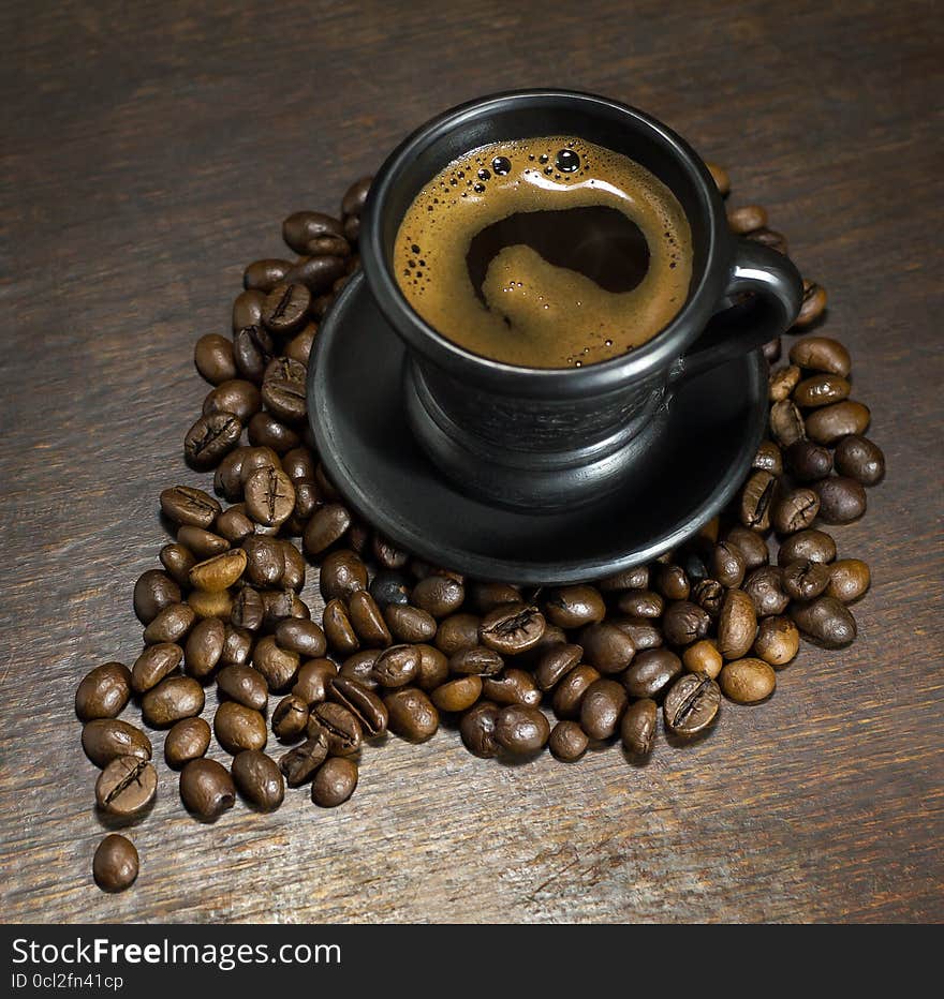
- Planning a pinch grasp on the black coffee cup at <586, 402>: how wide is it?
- 6.2 centimetres
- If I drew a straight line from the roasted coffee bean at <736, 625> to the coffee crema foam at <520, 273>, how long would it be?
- 7.7 centimetres
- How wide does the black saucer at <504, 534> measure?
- 7.6 centimetres
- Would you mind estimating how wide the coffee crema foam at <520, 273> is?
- 5.0 centimetres
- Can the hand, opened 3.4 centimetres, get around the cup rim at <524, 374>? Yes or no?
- no
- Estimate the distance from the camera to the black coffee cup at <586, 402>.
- 32.0 centimetres
